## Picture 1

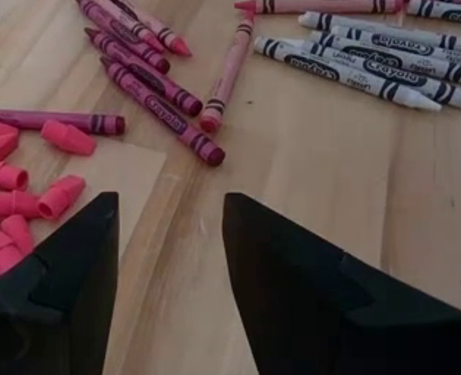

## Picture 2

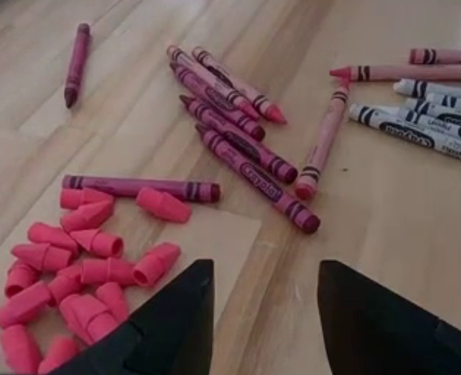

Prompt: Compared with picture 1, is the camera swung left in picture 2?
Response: yes

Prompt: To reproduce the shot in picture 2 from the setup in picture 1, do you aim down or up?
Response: up

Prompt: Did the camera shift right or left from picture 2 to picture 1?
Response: right

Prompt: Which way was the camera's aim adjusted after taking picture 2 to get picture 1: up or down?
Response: down

